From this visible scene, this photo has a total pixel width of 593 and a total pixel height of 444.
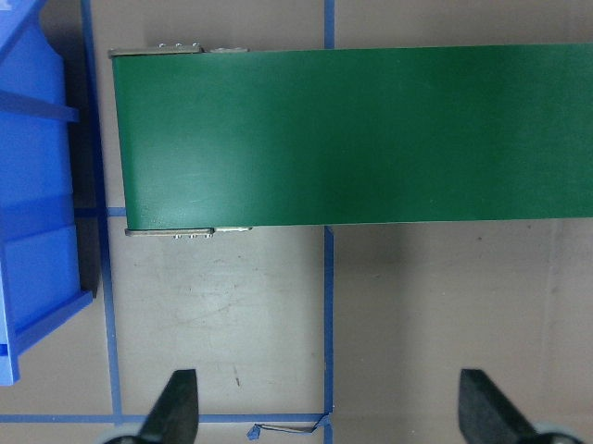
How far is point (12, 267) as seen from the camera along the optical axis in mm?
347

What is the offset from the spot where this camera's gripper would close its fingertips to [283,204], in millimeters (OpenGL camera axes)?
(-27, 74, -222)

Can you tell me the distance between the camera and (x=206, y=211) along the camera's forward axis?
383 mm

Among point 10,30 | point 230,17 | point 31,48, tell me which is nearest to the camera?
point 10,30

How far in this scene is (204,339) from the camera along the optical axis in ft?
1.563

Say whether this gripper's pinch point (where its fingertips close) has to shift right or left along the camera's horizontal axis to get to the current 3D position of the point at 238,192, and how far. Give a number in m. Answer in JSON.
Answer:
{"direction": "left", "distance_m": 0.066}

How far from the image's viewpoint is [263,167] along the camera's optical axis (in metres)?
0.379

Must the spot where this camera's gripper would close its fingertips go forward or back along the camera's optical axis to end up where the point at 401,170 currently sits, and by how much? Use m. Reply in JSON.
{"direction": "forward", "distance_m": 0.219}

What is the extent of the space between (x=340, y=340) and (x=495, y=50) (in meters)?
0.323

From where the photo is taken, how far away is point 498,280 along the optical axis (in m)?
0.466

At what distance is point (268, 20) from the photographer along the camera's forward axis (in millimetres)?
425

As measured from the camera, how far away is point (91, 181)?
0.449 meters

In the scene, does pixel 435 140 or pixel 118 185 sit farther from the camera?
pixel 118 185

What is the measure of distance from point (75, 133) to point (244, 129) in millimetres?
195

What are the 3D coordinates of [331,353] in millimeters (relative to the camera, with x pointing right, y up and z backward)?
(36, -145, -479)

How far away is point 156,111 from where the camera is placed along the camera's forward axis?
1.218ft

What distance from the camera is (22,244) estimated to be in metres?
0.361

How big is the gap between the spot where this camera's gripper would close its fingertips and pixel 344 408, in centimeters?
36.4

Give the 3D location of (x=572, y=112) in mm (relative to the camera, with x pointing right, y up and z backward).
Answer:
(238, 97, -373)

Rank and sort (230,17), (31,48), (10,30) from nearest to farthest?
(10,30)
(31,48)
(230,17)

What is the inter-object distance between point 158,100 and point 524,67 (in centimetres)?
31.5

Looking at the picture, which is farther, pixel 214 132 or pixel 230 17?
pixel 230 17

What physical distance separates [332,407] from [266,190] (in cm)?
27.0

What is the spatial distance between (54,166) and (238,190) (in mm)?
183

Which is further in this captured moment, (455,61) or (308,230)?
(308,230)

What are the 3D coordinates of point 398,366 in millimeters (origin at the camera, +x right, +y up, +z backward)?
(112, -160, -481)

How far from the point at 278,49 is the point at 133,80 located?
145 mm
